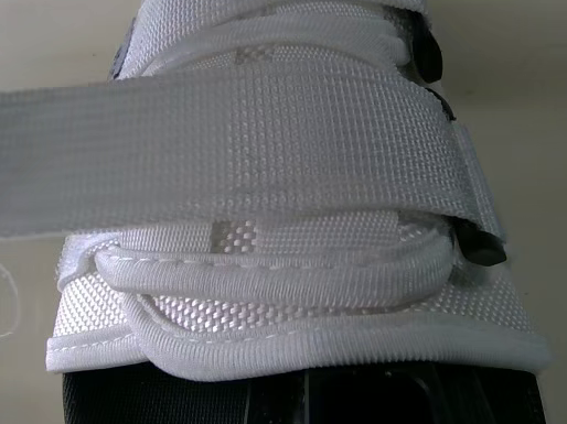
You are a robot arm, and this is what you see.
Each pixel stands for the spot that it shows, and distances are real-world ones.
Query: need distance the spot at pixel x=439, y=292 to the spot at pixel x=502, y=352
Result: Going straight from the spot at pixel x=439, y=292 to the spot at pixel x=502, y=352 covers 0.5 inches.
Query: need distance the spot at pixel x=415, y=53 to the spot at pixel x=210, y=276
Result: Going straight from the spot at pixel x=415, y=53 to the spot at pixel x=210, y=276 covers 2.5 inches.
Query: need distance the spot at pixel x=170, y=9 to the spot at pixel x=178, y=57
Result: Going straight from the spot at pixel x=170, y=9 to the spot at pixel x=178, y=57 covers 0.5 inches.
